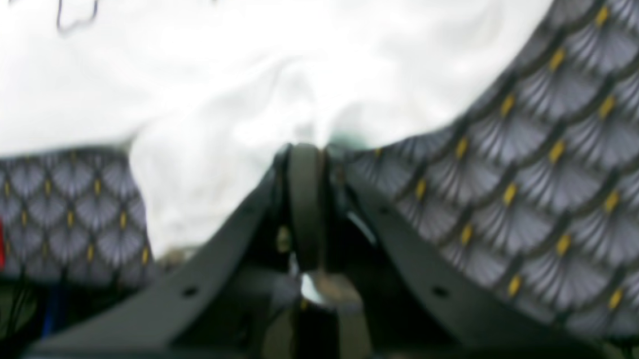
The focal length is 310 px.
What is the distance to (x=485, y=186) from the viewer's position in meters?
0.149

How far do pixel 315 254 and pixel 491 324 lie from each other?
5.6cm

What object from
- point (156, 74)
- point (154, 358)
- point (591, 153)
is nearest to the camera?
point (154, 358)

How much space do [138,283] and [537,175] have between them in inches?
8.73

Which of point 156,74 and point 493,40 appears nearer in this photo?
point 493,40

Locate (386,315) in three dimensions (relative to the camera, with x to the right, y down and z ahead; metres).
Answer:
(0.016, 0.032, 0.072)

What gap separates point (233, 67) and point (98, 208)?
126 millimetres

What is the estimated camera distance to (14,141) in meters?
0.218

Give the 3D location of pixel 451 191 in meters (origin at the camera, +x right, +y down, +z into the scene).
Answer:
(0.065, 0.006, 0.152)

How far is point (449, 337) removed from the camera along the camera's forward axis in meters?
0.049

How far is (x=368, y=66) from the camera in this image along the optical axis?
0.147m

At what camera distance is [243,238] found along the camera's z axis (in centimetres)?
7.4

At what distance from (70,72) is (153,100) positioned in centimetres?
7.3

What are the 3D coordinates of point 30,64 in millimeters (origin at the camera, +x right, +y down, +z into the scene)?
(-206, -82, 218)

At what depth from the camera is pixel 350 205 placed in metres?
0.088

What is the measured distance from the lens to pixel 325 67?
0.151 meters

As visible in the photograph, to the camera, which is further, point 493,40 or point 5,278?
point 5,278

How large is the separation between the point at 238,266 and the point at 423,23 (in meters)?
0.135

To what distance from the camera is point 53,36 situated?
0.704ft

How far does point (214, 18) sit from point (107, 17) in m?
0.079

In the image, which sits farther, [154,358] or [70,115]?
[70,115]

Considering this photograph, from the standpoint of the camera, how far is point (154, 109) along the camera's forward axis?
0.618ft

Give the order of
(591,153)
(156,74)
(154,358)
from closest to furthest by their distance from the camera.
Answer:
(154,358) → (591,153) → (156,74)
